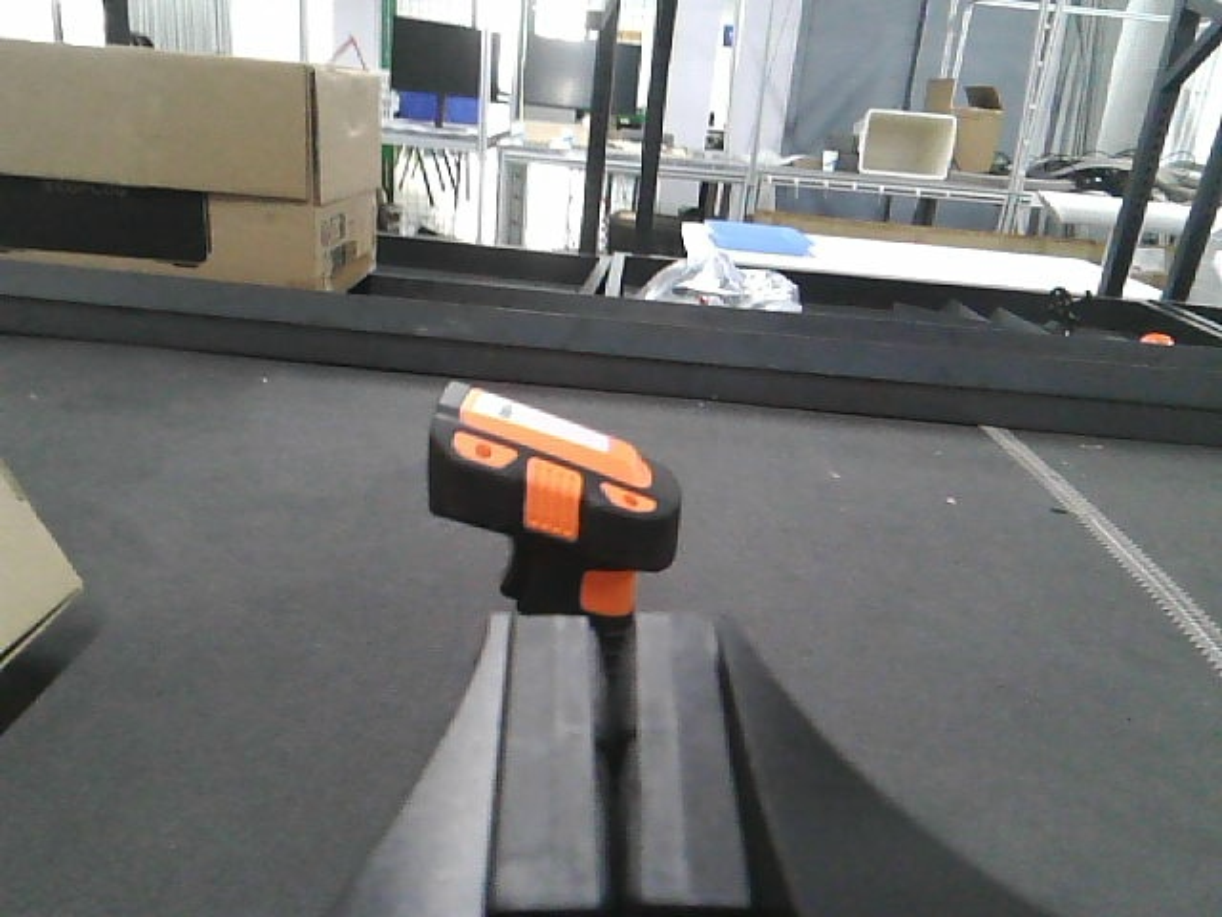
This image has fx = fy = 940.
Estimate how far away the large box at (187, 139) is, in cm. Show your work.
Physical span ≈ 22.2 cm
Opposite edges: (174, 274), (196, 56)
Apparent span = √((196 - 174)² + (274 - 56)²) = 219 px
Depth = focal length × physical span / apparent span = 940 × 22.2 / 219 = 95.3 cm
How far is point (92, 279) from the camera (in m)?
0.97
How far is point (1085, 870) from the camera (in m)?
0.41
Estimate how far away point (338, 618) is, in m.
0.55
